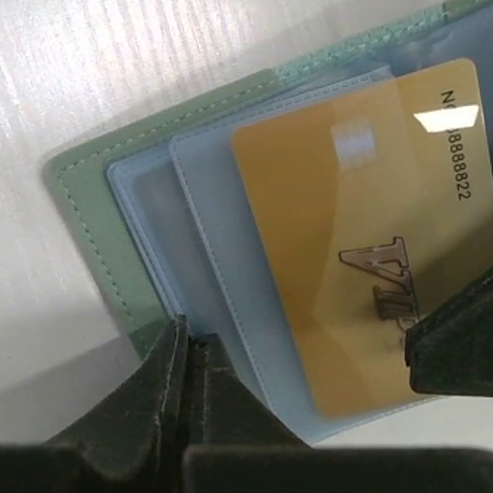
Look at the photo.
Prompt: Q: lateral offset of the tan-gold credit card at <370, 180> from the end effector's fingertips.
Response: right 4.0cm

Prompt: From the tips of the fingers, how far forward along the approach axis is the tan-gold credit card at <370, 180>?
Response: 2.1cm

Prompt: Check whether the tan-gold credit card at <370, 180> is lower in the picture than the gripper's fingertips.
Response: no

